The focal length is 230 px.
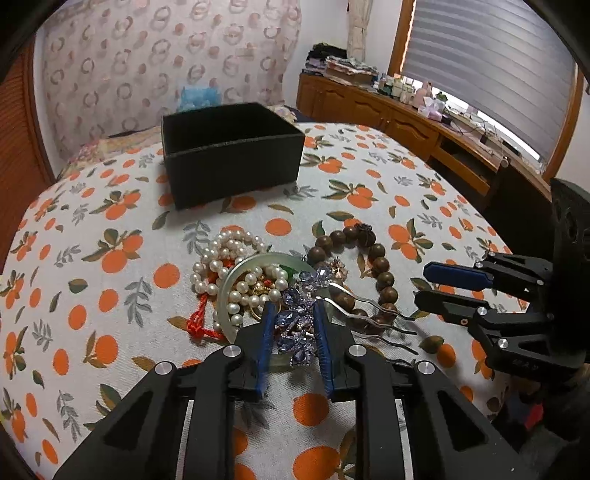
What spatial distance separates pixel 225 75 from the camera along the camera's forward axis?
1.47 m

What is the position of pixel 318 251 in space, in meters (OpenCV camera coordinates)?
(0.017, 0.000, 0.165)

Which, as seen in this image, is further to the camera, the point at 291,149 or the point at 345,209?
the point at 345,209

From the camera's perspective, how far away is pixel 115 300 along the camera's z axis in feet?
0.41

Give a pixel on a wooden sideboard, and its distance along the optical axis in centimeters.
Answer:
(405,118), 110.7 centimeters

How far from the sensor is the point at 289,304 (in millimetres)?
126

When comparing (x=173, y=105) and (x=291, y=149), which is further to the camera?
(x=173, y=105)

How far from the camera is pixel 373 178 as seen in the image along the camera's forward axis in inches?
10.70

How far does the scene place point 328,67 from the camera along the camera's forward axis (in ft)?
4.66

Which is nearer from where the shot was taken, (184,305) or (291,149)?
(184,305)

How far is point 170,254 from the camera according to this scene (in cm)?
15.6

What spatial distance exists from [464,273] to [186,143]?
32.5cm

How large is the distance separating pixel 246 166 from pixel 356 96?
1.65 meters

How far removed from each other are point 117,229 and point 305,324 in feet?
0.61

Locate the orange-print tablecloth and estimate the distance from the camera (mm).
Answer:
(110, 206), 178 mm

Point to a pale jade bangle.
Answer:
(228, 284)

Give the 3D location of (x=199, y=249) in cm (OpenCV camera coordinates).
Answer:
(-7.4, -0.1, 16.4)

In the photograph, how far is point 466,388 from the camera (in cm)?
11.4

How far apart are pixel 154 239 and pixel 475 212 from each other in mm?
439

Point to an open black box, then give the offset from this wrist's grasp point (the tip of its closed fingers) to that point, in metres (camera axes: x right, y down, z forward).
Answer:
[232, 151], offset (-0.051, -0.117, 0.039)

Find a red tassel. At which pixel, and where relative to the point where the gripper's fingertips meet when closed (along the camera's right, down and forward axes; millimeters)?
[197, 325], offset (-57, 9, -11)

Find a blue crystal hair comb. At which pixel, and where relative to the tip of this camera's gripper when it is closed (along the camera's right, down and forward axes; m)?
(295, 325), offset (0.000, 0.004, -0.015)

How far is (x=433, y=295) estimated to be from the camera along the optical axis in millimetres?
129
